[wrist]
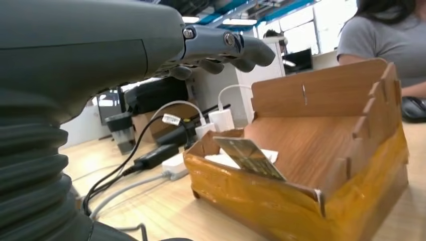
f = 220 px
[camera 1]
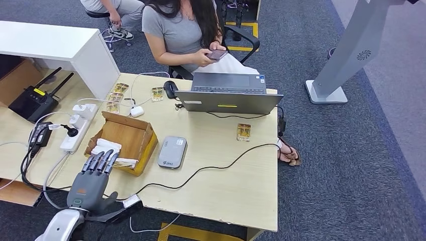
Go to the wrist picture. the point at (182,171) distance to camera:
16 inches
